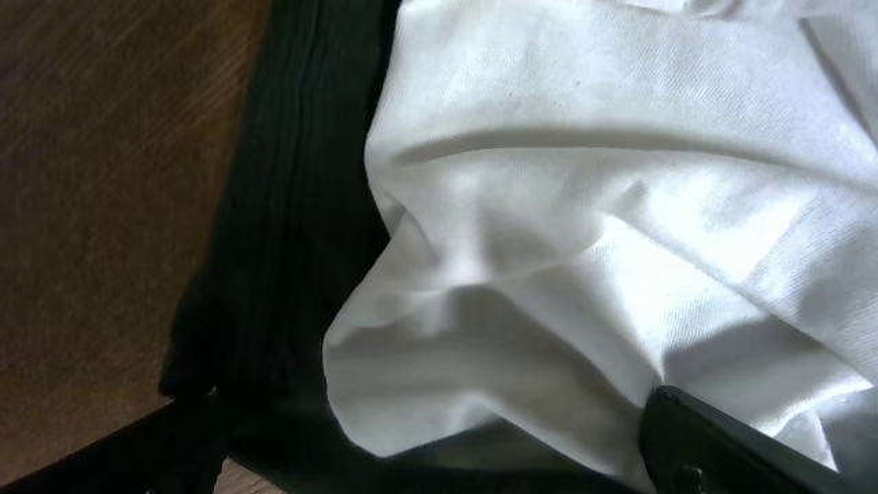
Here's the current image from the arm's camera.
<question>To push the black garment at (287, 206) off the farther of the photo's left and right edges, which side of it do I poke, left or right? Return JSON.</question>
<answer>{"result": "left"}</answer>
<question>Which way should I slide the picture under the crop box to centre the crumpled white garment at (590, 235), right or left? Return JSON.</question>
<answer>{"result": "left"}</answer>
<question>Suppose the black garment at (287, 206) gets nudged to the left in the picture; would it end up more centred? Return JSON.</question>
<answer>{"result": "no"}</answer>
